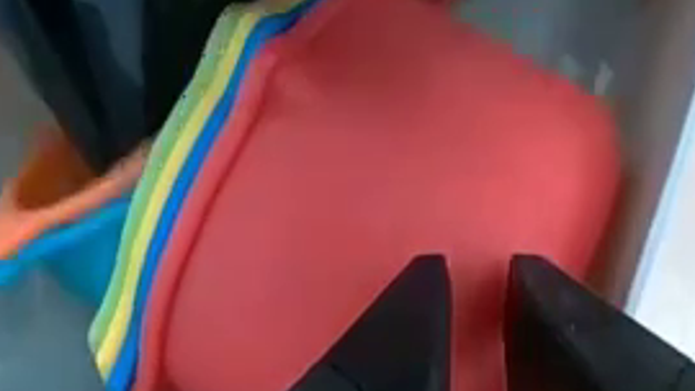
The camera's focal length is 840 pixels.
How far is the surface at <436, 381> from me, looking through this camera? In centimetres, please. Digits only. 7.5
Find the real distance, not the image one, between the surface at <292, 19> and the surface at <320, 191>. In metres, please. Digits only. 0.026
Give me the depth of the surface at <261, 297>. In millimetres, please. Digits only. 120
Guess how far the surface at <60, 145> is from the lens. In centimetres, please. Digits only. 16.5
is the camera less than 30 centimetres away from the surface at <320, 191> yes
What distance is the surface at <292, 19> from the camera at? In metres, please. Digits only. 0.123
